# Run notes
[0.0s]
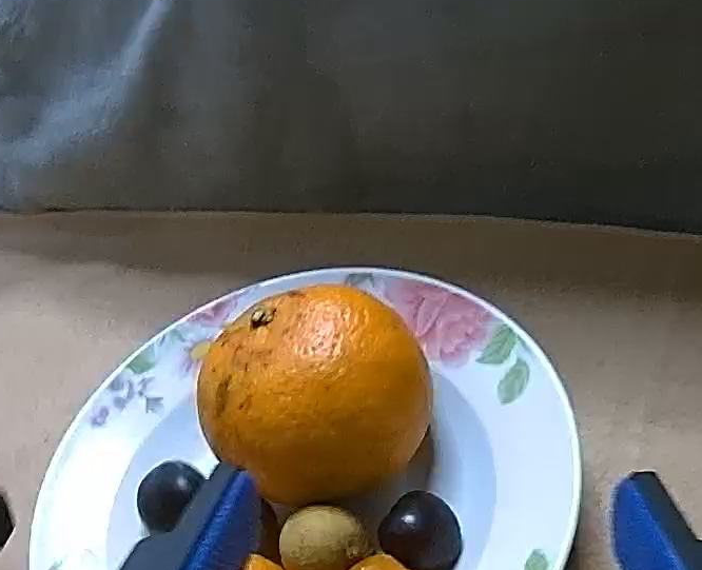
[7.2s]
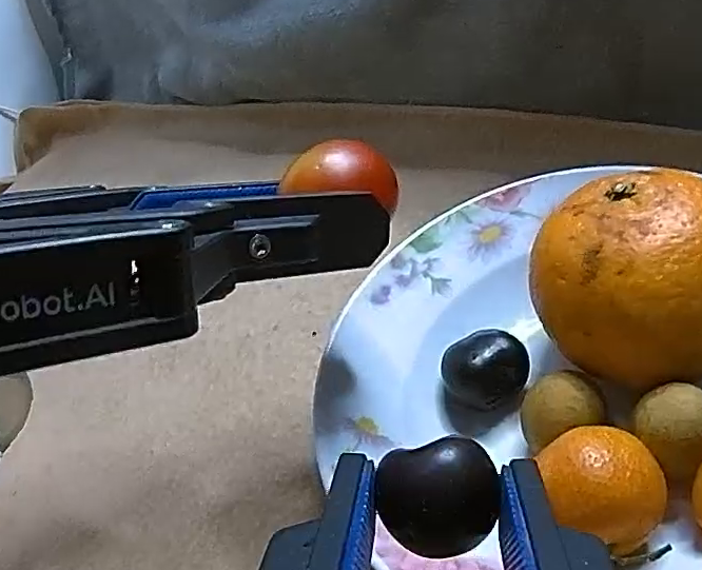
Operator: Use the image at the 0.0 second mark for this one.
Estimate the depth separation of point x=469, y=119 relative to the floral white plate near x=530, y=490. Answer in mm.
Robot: approx. 73 millimetres
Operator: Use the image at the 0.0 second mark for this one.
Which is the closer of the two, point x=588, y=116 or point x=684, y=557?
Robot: point x=684, y=557
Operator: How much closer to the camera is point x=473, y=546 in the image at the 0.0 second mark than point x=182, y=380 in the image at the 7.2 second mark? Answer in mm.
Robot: 96 millimetres
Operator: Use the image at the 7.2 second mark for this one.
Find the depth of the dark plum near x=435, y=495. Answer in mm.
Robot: approx. 110 millimetres
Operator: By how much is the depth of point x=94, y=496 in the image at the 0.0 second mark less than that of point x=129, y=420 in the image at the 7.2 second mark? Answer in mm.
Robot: 46 millimetres
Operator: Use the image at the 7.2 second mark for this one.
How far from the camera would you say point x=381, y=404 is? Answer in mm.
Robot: approx. 197 millimetres
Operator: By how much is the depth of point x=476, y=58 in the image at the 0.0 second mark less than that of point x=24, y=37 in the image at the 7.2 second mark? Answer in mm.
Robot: 258 millimetres
